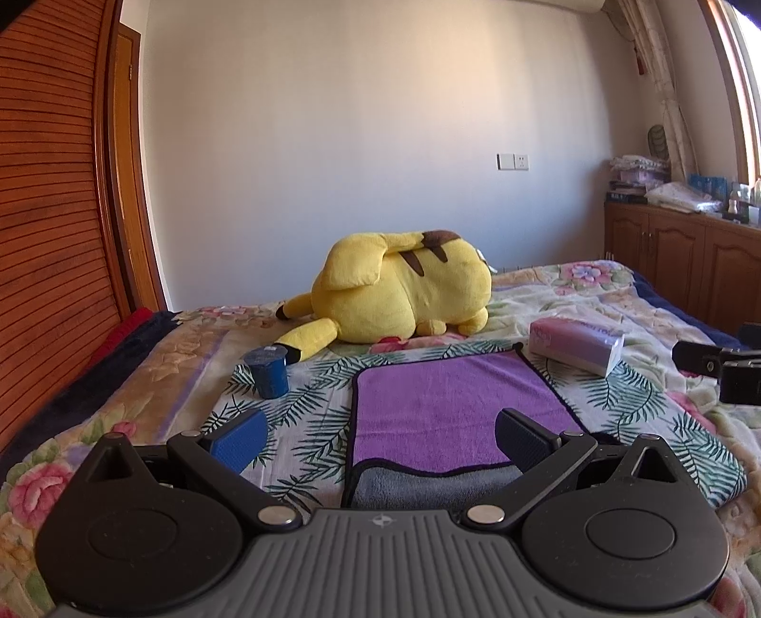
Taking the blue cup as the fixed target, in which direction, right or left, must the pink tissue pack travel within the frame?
Left
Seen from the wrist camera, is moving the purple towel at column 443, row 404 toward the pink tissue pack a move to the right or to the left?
Right
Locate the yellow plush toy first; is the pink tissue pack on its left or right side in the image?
Right
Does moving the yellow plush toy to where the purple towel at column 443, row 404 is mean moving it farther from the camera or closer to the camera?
Closer
